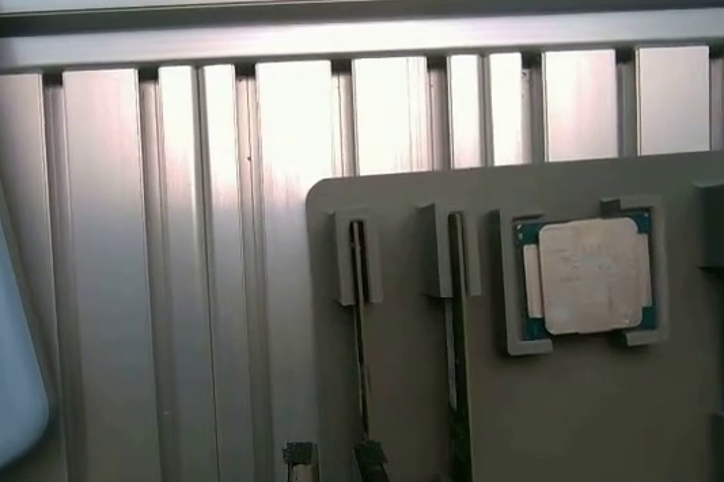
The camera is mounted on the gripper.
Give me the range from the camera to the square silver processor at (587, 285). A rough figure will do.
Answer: Around 20 centimetres.
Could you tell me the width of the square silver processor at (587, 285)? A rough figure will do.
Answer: Around 5 centimetres.
